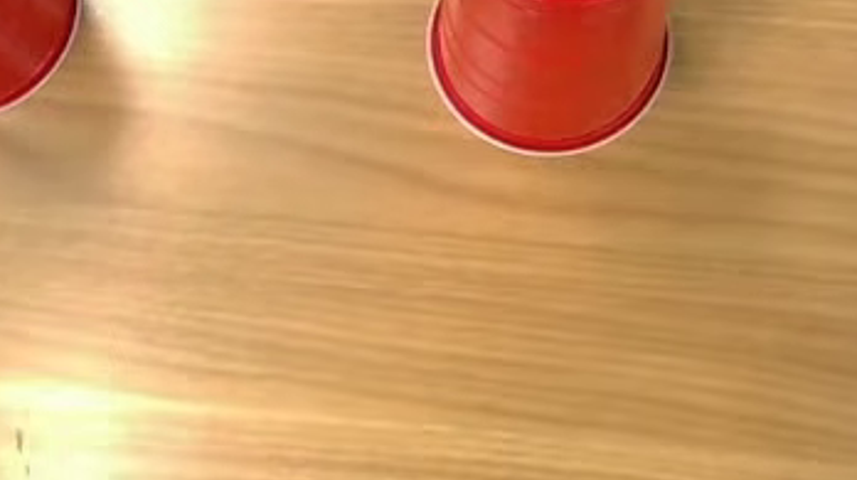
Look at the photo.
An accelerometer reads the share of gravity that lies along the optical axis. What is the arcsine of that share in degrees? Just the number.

81

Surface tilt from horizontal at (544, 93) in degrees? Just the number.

80

